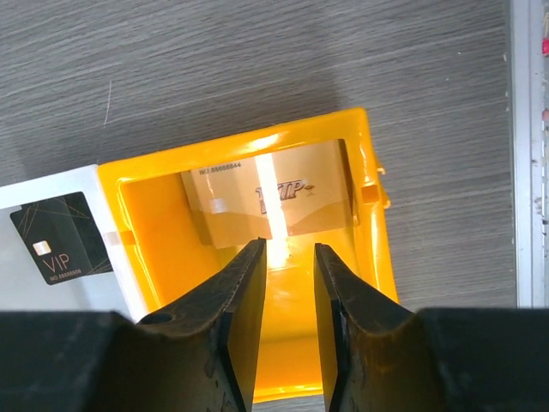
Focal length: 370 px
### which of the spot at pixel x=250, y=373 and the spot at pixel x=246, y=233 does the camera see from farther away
the spot at pixel x=246, y=233

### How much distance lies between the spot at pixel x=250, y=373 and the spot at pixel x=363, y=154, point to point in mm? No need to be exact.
90 mm

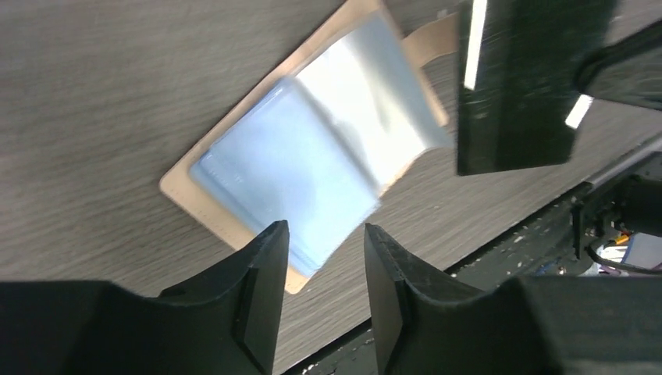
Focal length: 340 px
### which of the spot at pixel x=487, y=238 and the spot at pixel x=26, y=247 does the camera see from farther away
the spot at pixel x=487, y=238

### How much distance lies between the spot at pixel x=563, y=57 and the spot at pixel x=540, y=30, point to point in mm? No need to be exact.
16 mm

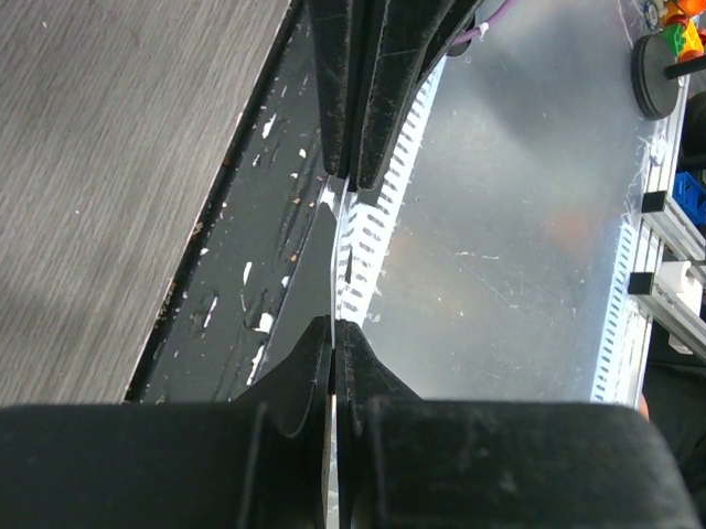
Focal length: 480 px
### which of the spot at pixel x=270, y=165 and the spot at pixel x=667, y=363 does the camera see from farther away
the spot at pixel x=667, y=363

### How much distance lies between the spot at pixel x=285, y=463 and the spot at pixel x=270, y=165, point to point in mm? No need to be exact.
274 mm

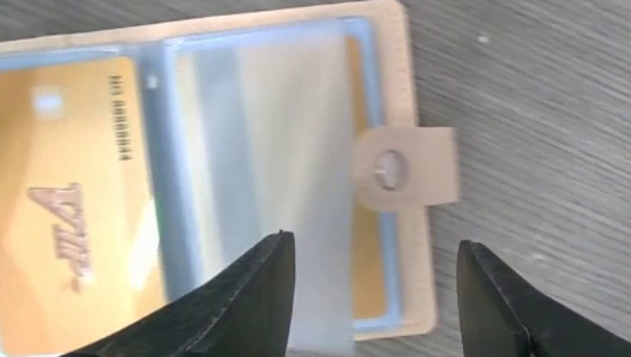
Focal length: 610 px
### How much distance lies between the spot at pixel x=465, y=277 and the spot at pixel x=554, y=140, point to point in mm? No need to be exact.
78 mm

